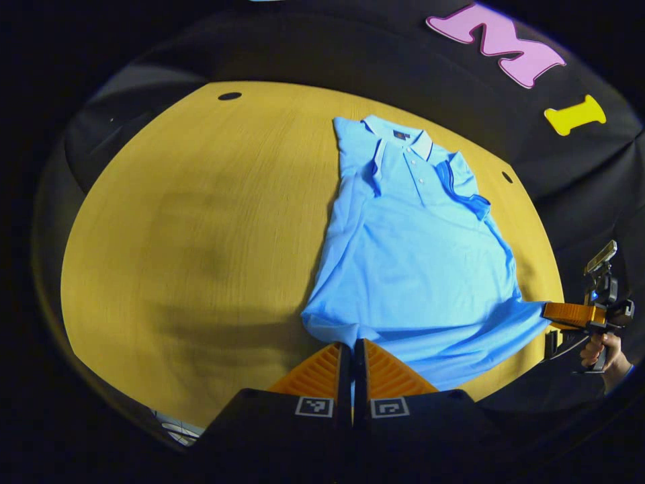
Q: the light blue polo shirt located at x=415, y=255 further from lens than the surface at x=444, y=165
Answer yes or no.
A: no
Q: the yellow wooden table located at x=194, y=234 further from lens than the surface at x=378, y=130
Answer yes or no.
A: no
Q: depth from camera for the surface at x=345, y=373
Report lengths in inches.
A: 3.5 in from the camera.
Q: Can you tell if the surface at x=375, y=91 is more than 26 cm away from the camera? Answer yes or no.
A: yes
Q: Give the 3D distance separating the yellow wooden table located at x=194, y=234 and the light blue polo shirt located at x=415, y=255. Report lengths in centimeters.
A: Estimated: 25.3 cm.
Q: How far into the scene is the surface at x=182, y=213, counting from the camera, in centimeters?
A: I'd say 20.8 cm.
